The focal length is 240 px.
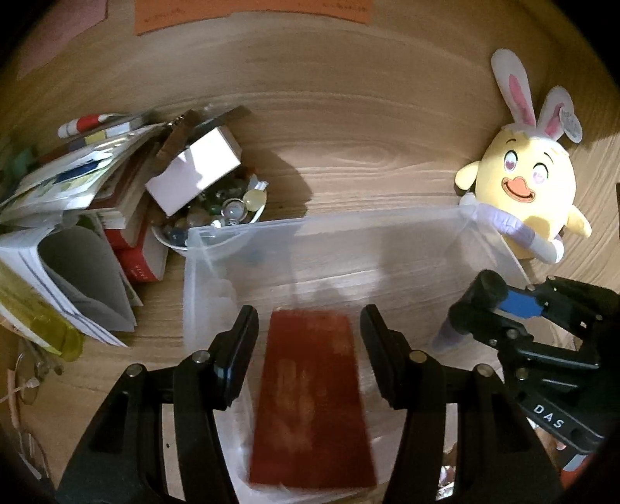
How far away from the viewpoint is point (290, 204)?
28.1 centimetres

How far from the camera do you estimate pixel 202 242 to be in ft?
0.476

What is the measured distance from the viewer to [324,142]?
0.772ft

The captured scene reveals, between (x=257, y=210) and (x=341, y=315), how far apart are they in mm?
109

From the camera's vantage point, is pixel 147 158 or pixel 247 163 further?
pixel 247 163

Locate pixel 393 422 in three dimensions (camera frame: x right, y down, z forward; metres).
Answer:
(0.064, 0.131, 0.139)

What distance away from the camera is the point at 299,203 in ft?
0.934

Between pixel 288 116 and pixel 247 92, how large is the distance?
0.157ft

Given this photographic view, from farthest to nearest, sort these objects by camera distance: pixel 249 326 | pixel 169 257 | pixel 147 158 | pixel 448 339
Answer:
1. pixel 169 257
2. pixel 448 339
3. pixel 147 158
4. pixel 249 326

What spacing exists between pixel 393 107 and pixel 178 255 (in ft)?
0.907

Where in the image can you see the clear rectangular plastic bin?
[329, 221]

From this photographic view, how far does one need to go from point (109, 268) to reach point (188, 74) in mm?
175

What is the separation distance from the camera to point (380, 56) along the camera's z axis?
0.540ft

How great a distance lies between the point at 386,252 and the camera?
215mm

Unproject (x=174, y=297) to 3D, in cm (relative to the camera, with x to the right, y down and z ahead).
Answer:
(-12.5, 4.3, 19.2)

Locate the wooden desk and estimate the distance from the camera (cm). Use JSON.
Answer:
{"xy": [348, 155], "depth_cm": 25.3}

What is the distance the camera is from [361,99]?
0.661 feet

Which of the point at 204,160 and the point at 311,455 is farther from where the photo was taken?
the point at 204,160

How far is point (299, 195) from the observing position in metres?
0.280
